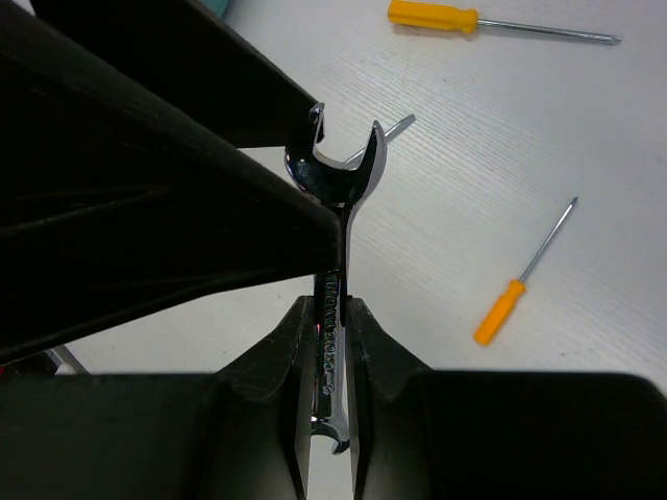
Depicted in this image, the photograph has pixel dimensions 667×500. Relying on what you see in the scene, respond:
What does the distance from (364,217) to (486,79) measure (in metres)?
0.136

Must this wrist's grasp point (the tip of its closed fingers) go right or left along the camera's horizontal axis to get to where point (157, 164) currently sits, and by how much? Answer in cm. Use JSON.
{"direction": "left", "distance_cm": 2.7}

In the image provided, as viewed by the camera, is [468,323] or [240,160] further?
[468,323]

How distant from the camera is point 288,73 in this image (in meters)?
0.359

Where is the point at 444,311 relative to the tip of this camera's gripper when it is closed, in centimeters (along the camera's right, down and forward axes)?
(8.4, 2.6, 15.1)

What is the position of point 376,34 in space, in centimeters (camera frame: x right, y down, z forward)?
(3.8, -17.4, 33.3)

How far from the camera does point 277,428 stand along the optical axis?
58 millimetres

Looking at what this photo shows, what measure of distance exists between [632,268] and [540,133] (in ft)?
0.352

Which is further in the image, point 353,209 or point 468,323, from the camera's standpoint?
point 468,323

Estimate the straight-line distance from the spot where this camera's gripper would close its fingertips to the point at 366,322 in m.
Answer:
0.038

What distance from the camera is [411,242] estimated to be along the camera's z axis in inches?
12.28

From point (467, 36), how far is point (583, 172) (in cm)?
13.2

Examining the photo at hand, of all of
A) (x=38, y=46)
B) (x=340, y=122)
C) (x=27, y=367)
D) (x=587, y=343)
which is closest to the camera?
(x=38, y=46)

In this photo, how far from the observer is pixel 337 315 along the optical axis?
0.475ft

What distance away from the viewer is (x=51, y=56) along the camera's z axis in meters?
0.052

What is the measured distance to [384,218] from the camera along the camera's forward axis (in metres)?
0.320

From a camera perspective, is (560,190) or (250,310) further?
(250,310)

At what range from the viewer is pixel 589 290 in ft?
0.883

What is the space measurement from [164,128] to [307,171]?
64mm

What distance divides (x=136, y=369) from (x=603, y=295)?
398 mm

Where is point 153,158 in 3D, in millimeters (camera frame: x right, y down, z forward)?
(-28, -14, 64)

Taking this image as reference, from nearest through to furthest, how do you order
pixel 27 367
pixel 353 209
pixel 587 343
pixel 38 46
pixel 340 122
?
pixel 38 46 → pixel 353 209 → pixel 587 343 → pixel 340 122 → pixel 27 367

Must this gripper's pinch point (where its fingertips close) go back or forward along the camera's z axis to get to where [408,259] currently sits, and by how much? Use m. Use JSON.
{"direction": "forward", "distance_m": 0.163}

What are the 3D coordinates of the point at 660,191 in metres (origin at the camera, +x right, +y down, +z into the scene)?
(0.211, -0.037, 0.259)

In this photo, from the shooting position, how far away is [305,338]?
10.3 centimetres

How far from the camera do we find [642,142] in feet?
0.867

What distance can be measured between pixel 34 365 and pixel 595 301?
0.523 m
